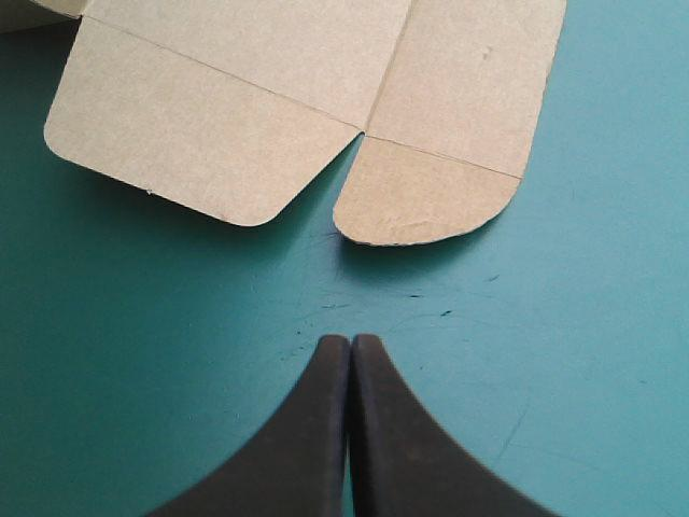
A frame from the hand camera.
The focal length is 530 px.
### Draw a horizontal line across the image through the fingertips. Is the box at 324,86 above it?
yes

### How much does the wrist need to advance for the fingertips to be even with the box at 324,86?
approx. 24.0 cm

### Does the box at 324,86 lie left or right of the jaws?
left

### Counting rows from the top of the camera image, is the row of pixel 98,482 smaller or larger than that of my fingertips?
larger

